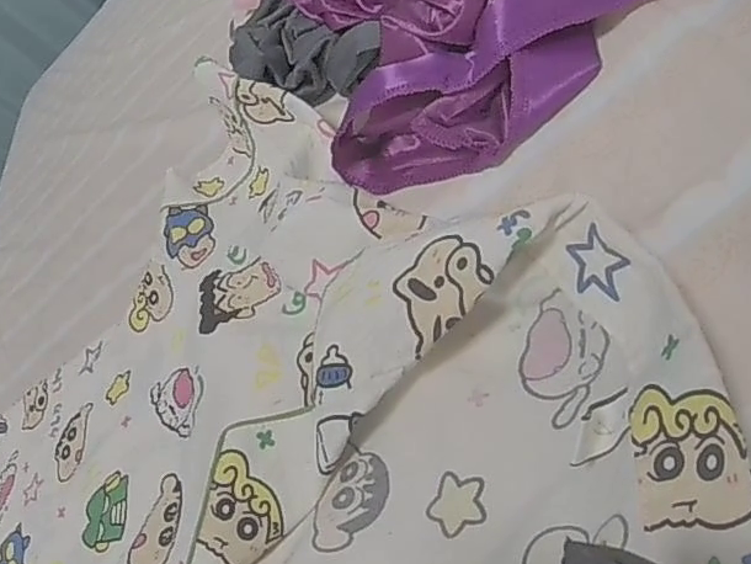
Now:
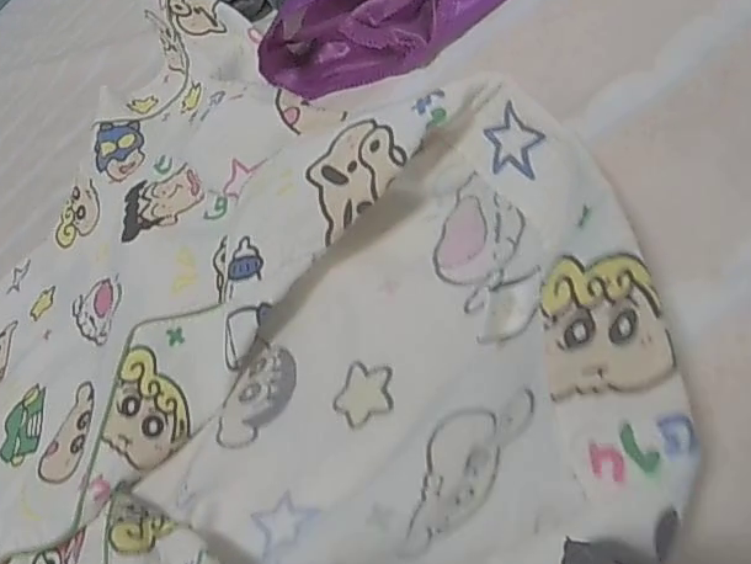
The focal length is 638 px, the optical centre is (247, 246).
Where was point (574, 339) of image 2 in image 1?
[664, 470]
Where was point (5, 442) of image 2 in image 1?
[87, 527]
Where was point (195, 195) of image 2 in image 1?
[271, 287]
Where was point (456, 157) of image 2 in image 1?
[539, 270]
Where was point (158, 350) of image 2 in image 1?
[249, 454]
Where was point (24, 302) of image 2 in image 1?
[98, 384]
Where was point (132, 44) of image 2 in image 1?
[191, 120]
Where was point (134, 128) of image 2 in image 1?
[203, 213]
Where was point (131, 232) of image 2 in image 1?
[208, 323]
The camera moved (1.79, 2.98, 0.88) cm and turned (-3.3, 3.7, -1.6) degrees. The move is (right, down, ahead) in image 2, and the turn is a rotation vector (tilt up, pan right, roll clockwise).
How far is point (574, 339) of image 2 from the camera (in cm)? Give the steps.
Match in image 1: (664, 470)
Lens distortion: too large to triangulate
Depth by eye ≈ 14.3 cm
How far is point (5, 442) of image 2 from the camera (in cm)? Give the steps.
Match in image 1: (87, 527)
Lens distortion: too large to triangulate
Depth by eye ≈ 34.3 cm
